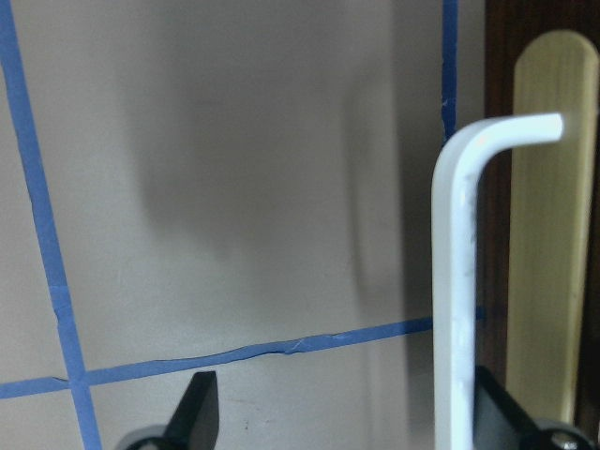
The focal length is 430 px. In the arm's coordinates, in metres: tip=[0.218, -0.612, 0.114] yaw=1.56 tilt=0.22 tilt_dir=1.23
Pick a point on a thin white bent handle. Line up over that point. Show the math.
Thin white bent handle: at (454, 280)
Where the gripper would land: (284, 285)
Gap right in the picture ≈ 0.035 m
Gap up in the picture ≈ 0.042 m
Picture right, in the arm's axes = (cos(yaw), sin(yaw)) = (cos(1.56), sin(1.56)) = (0.011, 1.000)
Picture up, in the arm's axes = (-sin(yaw), cos(yaw)) = (-1.000, 0.011)
Move = gap right * picture right + gap up * picture up = 0.035 * (0.011, 1.000) + 0.042 * (-1.000, 0.011) = (-0.042, 0.035) m
Target = tip + move = (0.218, -0.612) + (-0.042, 0.035) = (0.176, -0.577) m
Length of the move = sqrt((-0.042)^2 + 0.035^2) = 0.055 m
Already lined up (within 0.02 m)? 0.055 >= 0.02, so no
